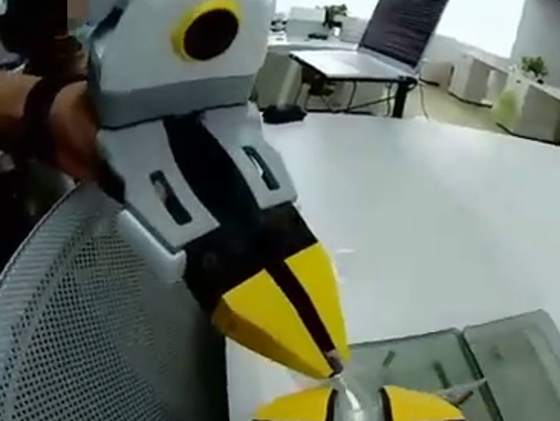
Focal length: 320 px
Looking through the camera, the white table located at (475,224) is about 42.4 centimeters away.
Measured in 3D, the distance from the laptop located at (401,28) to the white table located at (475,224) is 66.9 centimeters.
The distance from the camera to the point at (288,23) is 236.3 centimeters.
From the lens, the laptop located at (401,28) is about 79.0 centimeters away.
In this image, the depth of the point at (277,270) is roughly 11.9 centimeters.
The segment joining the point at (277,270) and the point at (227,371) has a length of 18.1 centimeters.
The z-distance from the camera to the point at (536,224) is 43.1 centimeters.
